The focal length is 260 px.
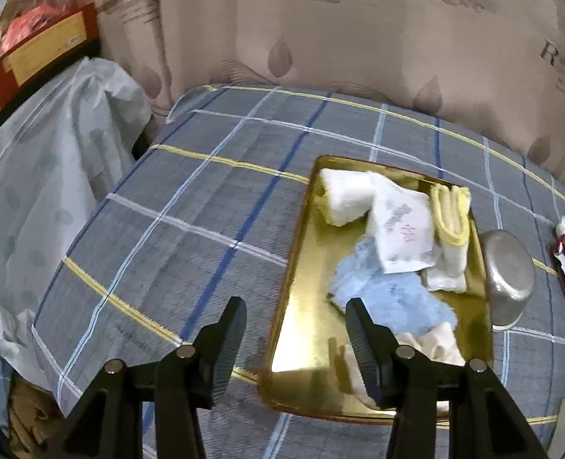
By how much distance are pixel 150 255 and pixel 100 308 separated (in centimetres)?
8.4

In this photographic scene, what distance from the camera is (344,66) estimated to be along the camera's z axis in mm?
381

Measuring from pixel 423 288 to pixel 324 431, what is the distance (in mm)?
143

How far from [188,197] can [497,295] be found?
357 millimetres

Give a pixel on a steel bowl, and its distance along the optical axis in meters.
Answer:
[506,275], 0.176 meters

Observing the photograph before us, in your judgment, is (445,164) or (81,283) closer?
(81,283)

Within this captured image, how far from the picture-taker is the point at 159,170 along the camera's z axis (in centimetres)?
32.0

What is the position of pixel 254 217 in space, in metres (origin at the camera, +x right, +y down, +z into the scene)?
(-0.030, -0.013, 0.269)

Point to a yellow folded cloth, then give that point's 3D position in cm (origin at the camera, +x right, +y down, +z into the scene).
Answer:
[452,209], at (14.1, -1.8, 17.7)

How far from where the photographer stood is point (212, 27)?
363 millimetres

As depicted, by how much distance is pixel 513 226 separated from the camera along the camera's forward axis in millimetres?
256

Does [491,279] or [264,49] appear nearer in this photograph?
[491,279]

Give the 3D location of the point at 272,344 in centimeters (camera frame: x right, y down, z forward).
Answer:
(-0.7, 7.4, 15.3)

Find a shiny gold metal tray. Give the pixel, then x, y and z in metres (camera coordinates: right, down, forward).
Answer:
(311,279), at (0.026, 0.045, 0.225)

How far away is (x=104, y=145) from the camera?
0.58 metres

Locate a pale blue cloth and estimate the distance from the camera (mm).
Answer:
(386, 301), 181 mm

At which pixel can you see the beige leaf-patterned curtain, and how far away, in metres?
(382,44), 0.315 metres

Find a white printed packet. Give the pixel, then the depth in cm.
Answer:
(403, 230), 18.2 cm

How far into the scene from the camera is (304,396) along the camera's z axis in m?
0.17

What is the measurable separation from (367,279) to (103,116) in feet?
2.49

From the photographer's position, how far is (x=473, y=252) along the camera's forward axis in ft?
0.64

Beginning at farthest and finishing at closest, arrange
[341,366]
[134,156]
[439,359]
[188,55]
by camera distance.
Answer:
[134,156], [188,55], [341,366], [439,359]

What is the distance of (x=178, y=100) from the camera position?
45.0 centimetres
